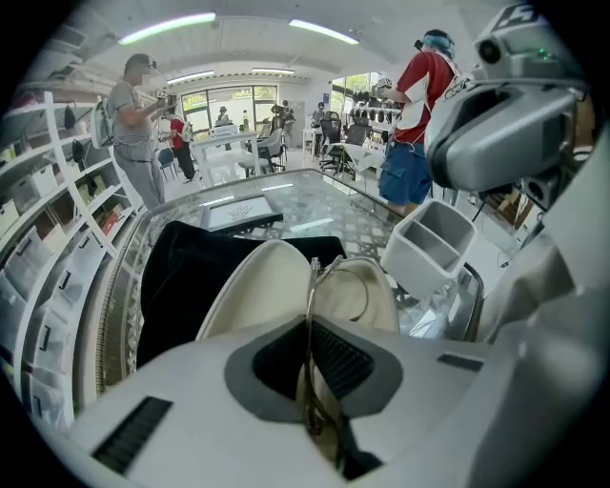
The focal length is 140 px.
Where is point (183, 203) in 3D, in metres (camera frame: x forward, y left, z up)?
(0.327, 0.343, 0.117)

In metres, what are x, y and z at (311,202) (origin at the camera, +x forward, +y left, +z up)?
(0.346, -0.017, 0.105)

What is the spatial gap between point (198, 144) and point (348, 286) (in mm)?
1438

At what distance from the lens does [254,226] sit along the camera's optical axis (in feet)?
0.818

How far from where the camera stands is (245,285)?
0.123 meters

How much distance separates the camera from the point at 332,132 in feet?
7.351

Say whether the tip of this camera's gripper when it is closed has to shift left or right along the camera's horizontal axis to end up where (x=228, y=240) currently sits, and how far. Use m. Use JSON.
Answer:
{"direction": "left", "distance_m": 0.115}

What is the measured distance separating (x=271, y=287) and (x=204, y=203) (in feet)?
1.112

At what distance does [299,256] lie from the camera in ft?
0.464

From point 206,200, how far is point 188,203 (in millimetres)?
59

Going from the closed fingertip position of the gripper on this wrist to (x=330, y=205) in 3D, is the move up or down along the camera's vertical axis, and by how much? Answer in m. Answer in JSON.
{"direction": "up", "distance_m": 0.150}

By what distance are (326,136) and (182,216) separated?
2.931 metres

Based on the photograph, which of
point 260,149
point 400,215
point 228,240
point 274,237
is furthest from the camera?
point 260,149

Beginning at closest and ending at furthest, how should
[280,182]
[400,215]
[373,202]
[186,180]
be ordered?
[400,215] < [373,202] < [280,182] < [186,180]

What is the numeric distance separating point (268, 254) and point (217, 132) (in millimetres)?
1571

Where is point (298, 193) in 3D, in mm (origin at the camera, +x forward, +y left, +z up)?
(381, 16, 143)

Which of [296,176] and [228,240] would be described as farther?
[296,176]

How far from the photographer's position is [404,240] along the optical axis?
0.483 feet

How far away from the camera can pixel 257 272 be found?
130 mm

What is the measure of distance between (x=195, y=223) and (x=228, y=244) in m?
0.163

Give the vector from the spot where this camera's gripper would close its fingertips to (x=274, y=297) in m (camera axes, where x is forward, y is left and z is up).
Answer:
(0.018, 0.036, 0.004)

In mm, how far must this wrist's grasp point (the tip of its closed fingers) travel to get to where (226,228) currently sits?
201

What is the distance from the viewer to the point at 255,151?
1.175 m

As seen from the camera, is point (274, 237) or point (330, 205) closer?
point (274, 237)

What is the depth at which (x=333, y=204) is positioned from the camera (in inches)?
13.55

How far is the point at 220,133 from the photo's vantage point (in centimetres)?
103.1

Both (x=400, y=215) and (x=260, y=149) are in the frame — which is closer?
(x=400, y=215)
